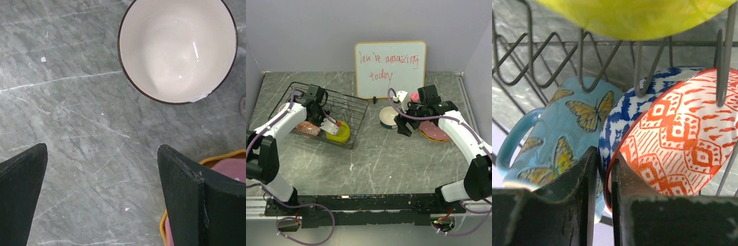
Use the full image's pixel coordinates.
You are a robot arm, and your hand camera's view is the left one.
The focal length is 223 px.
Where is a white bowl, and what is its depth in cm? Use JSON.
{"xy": [176, 48], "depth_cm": 26.2}
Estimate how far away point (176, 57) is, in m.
0.264
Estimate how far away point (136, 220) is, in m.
0.305
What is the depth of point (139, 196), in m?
0.299
